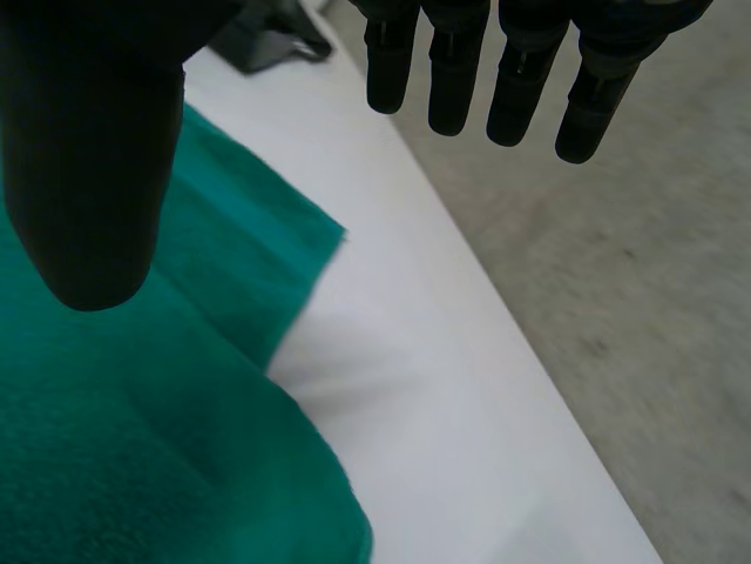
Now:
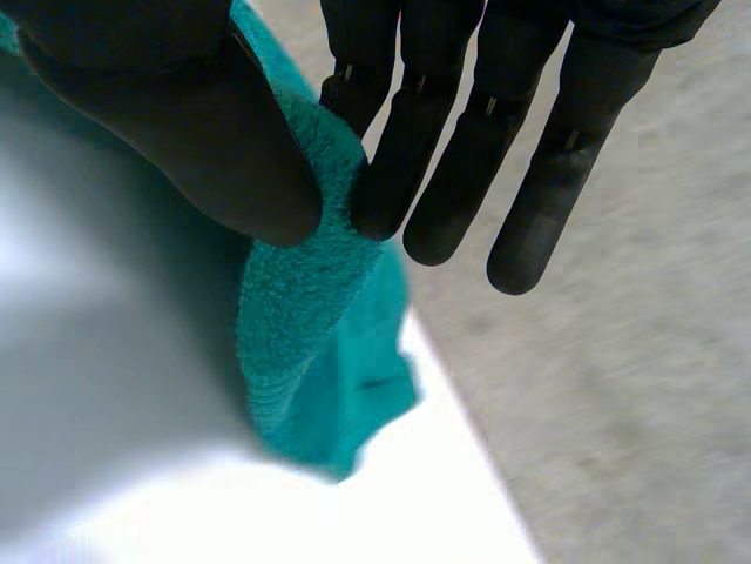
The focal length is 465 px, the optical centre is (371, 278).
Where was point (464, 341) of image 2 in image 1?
[581, 364]
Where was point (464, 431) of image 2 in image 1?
[584, 458]
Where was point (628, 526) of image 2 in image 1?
out of view
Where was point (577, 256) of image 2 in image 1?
[702, 270]
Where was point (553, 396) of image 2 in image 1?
[687, 423]
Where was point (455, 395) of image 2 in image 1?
[577, 420]
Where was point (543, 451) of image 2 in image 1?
[681, 483]
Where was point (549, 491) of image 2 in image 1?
[693, 528]
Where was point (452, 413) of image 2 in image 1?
[570, 439]
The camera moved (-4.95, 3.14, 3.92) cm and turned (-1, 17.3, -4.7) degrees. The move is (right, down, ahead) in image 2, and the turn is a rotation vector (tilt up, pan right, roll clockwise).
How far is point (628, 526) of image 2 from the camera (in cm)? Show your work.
In image 1: out of view, so can't triangulate
Depth by eye ~ 52.7 cm
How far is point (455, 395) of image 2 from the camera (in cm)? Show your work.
In image 1: (577, 420)
Lens distortion: small
Without the rotation = (577, 420) rotated by (1, -17.3, 4.7) degrees = (414, 410)
Shift in x = 414 - 455 = -41 px
Pixels from centre = 414 - 371 = 43 px
Depth = (focal length * move right - pixels from centre * move ahead) / shift = (465 * (-4.95) - 43 * 3.92) / (-41) = (-2301.75 - 168.56) / (-41) = -2470.31 / (-41) = 60.3 cm
